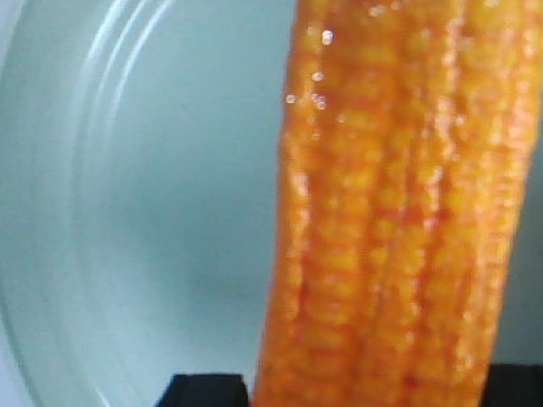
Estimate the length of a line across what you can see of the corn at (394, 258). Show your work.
Actual size ≈ 3.6 cm
Endpoints: (277, 245), (508, 271)
Size in the image = √((508 − 277)² + (271 − 245)²) = 232 px
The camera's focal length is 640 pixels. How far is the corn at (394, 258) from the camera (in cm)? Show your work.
Distance from the camera = focal length × actual size / size in the image = 640 × 3.6 / 232 = 9.9 cm
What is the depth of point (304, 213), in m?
0.099
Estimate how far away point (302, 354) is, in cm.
10.0
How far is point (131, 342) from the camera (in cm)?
18.2
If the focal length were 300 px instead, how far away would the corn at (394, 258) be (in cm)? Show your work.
Distance from the camera = focal length × actual size / size in the image = 300 × 3.6 / 232 = 4.7 cm
